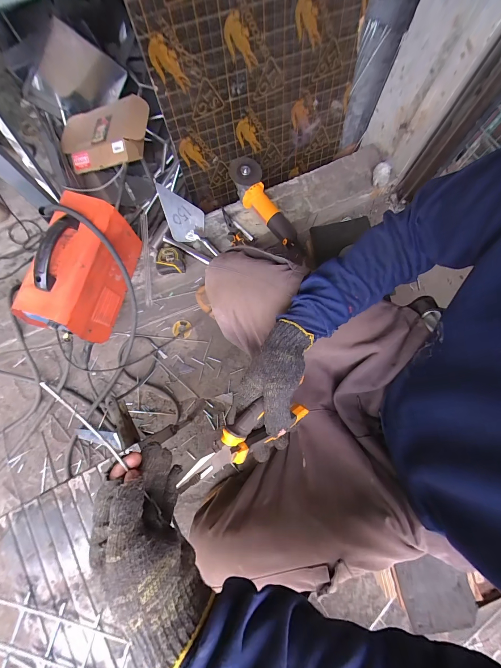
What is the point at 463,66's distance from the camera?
592 mm

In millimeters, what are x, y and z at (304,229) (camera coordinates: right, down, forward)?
(184, -356, 930)

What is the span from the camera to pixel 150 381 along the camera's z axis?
0.864 meters

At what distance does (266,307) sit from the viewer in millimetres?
401

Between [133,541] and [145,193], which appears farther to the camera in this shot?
[145,193]

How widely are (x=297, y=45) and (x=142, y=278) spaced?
71.1cm

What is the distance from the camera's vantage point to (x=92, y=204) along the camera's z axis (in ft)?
2.031

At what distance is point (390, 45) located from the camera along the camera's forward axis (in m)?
0.769

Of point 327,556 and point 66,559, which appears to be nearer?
point 327,556

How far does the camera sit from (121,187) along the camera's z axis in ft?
3.666

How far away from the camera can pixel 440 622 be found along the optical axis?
469 millimetres

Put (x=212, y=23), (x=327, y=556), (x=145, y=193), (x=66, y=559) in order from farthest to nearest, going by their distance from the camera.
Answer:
(x=145, y=193), (x=212, y=23), (x=66, y=559), (x=327, y=556)

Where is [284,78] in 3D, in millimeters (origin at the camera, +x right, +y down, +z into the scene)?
(88, -665, 708)

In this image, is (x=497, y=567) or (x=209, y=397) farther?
(x=209, y=397)

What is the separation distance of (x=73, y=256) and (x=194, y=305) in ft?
1.211

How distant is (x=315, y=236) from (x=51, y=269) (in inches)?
23.70

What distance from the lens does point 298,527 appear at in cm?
35.0

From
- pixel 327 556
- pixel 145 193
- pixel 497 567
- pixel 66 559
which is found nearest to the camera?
pixel 497 567

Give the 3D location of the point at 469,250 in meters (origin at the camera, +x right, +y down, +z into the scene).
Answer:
(0.232, -0.088, 0.288)

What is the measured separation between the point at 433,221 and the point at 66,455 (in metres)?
1.032

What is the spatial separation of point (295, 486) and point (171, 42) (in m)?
0.864

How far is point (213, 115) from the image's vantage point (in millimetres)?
711

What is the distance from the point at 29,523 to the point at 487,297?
2.230 feet
